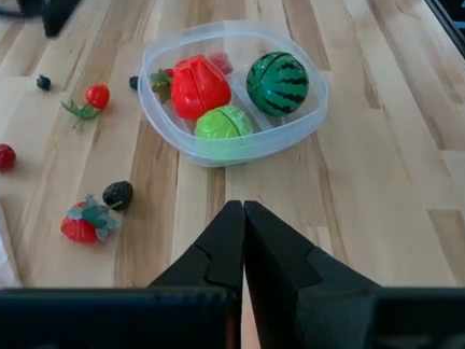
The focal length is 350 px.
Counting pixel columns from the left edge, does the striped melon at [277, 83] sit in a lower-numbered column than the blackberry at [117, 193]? no
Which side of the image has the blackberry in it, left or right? left
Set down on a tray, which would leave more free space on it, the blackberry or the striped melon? the blackberry
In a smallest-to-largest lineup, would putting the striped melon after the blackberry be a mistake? no
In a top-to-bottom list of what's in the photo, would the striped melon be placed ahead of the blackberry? yes
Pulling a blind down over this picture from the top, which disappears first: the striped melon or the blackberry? the striped melon
